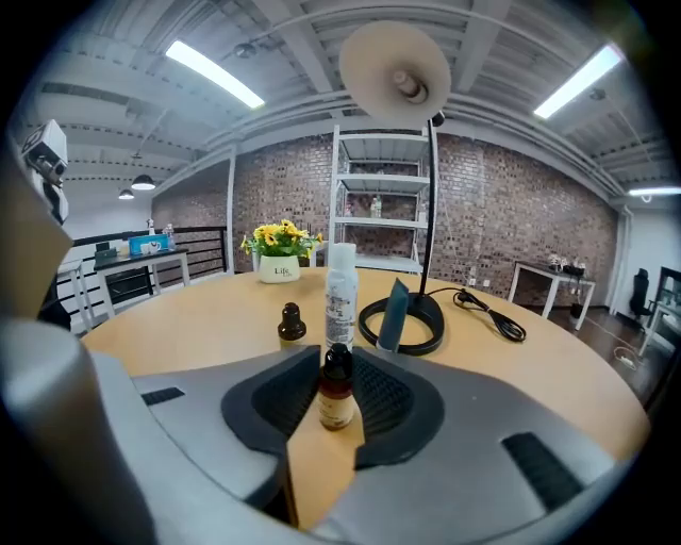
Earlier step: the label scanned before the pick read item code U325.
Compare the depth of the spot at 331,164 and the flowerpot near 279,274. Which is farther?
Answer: The spot at 331,164 is further.
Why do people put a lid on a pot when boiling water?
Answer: A lid keeps the heat in, so the water boils faster.
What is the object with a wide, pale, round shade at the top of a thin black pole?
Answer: It is a lamp standing on the table.
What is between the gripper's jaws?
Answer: A small dark amber bottle with a black top and a pale label is between the jaws.
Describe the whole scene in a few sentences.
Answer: A gripper reaches over a round wooden table that holds several bottles, a lamp with a black stand, and a pot of yellow flowers. Behind it is a large room with a brick wall, a tall white shelving unit and a few other tables. Long bright lights hang from the pale ceiling.
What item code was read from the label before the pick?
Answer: U325
